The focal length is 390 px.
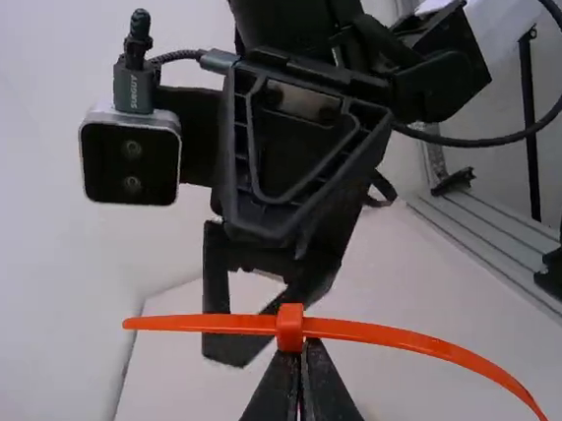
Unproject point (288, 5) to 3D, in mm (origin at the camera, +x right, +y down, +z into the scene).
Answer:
(4, -111, 210)

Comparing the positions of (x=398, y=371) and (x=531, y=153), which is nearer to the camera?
(x=398, y=371)

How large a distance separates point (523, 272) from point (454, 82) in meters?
0.463

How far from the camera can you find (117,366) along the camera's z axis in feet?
2.389

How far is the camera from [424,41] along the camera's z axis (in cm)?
23.4

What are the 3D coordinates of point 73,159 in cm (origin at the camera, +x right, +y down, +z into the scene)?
(-42.8, -10.4, 81.1)

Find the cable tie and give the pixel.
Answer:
[289, 324]

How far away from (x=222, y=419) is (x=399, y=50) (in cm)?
53.4

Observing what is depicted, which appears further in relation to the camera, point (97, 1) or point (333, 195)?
point (97, 1)

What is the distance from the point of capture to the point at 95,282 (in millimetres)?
788

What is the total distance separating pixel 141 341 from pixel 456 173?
0.773 metres

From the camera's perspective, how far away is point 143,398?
2.114 ft

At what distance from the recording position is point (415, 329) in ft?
1.882

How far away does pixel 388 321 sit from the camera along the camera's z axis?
1.999 feet

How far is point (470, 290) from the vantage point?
0.603 m

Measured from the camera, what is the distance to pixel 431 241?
760 mm

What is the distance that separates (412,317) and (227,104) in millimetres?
556

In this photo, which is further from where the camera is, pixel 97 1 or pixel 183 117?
pixel 97 1
